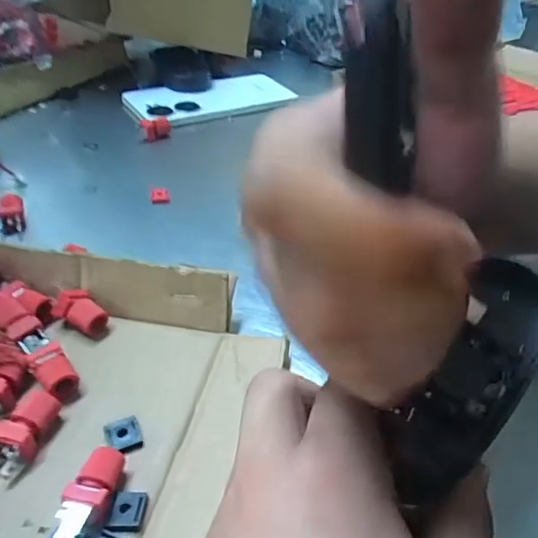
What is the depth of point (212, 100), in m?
0.493
